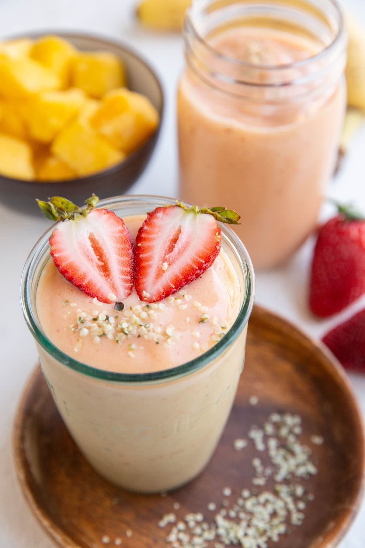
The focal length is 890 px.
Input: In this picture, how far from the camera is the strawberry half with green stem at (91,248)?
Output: ~32.0 cm
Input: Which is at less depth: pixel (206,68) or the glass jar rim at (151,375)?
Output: The glass jar rim at (151,375)
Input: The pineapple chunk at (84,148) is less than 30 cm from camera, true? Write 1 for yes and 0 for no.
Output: 0
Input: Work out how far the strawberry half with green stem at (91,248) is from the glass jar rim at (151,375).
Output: ~5.5 cm
